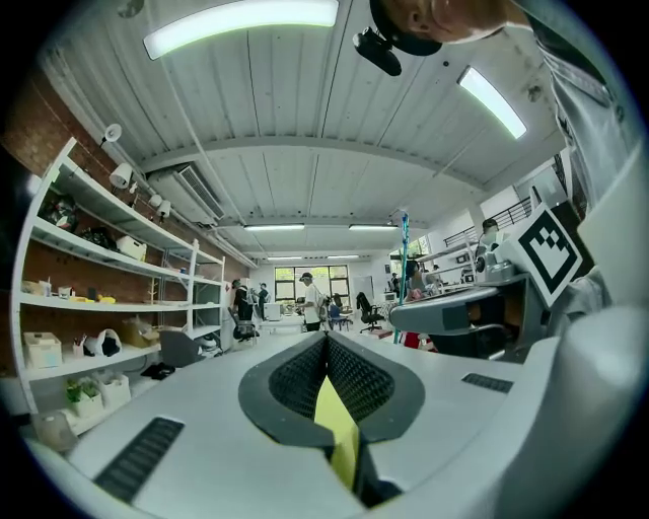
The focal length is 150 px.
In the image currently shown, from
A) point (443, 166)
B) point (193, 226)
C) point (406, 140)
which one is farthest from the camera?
point (193, 226)

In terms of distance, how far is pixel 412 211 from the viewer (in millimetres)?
3524

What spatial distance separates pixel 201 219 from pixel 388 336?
358.9 cm

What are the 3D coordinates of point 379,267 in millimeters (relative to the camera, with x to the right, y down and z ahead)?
(2258, 412, 5973)

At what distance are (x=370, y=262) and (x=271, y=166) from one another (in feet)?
16.48

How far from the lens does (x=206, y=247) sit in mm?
3261

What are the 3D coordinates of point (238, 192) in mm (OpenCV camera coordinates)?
(-1536, -1175, 2441)

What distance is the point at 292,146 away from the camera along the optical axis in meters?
1.53

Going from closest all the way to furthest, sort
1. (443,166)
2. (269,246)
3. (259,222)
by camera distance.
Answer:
(443,166) < (259,222) < (269,246)

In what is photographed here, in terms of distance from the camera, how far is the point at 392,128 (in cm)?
148.6

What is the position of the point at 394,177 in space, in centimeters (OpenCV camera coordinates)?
(125.7, -140.2, 239.3)

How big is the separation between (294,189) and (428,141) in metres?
2.28

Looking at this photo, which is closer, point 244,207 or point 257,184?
point 257,184

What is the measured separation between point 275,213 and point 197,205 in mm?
1628

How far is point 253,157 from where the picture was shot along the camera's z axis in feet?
5.91

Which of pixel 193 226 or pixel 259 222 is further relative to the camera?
pixel 259 222

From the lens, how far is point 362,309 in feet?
13.72

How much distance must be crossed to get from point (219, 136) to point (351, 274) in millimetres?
5439

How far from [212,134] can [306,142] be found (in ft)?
3.86

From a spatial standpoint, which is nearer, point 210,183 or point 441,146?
point 441,146

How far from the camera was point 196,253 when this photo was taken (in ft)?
6.49

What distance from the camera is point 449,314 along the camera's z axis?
0.11 metres

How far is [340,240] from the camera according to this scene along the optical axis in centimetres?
528.8
